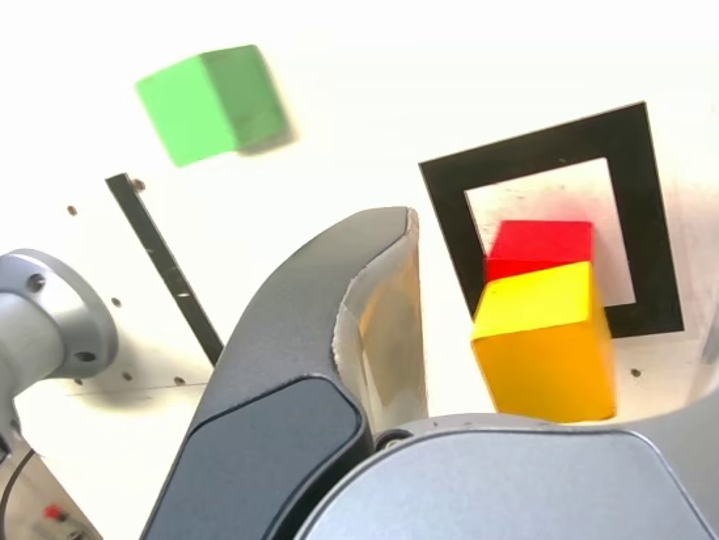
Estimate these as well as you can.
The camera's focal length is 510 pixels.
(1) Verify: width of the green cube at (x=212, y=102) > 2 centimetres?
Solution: yes
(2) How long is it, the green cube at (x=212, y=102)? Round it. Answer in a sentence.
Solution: Taking its longest dimension, the green cube at (x=212, y=102) measures about 5 centimetres.
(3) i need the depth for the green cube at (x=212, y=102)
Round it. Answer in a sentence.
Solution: The green cube at (x=212, y=102) is at a depth of 21 centimetres.
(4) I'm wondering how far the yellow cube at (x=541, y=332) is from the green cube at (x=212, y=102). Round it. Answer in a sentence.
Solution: The estimated distance from the yellow cube at (x=541, y=332) to the green cube at (x=212, y=102) is 16 centimetres.
